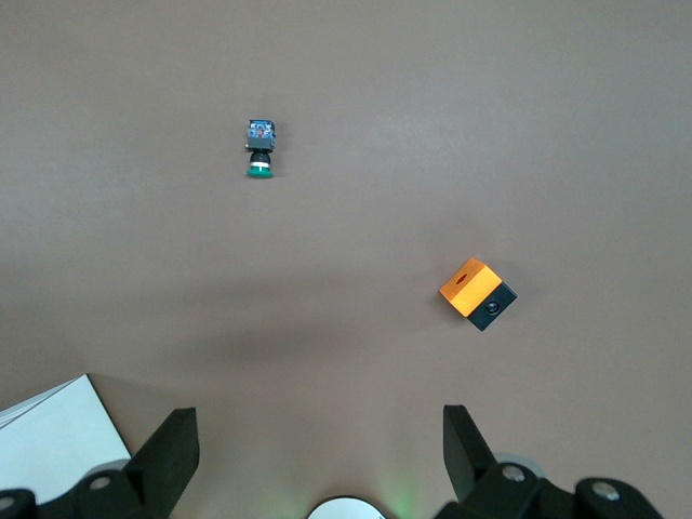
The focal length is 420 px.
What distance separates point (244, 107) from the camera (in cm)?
61.7

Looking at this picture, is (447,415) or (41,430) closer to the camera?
(447,415)

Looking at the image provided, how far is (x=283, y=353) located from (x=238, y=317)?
3.64 inches

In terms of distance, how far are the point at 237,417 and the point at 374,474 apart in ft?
0.824

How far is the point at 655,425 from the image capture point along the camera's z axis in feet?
2.253

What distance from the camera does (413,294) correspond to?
2.158ft

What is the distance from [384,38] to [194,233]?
0.404 m

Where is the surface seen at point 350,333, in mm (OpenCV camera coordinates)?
(4, 115, 669)

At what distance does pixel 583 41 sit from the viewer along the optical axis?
595 mm

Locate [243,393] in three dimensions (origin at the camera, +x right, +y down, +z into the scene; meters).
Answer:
(-0.172, 0.217, 0.687)

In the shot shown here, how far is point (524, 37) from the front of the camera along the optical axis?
1.952 feet

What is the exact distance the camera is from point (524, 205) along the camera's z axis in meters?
0.633

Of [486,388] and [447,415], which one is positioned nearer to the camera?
[447,415]

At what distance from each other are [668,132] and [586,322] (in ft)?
1.009

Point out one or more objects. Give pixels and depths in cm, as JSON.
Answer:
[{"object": "orange-and-black cube", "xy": [475, 292], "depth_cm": 57.9}, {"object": "green-capped button", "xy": [260, 146], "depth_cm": 60.1}]

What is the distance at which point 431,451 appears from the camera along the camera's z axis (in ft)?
2.295

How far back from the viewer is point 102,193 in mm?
639

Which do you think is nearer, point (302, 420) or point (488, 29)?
point (488, 29)
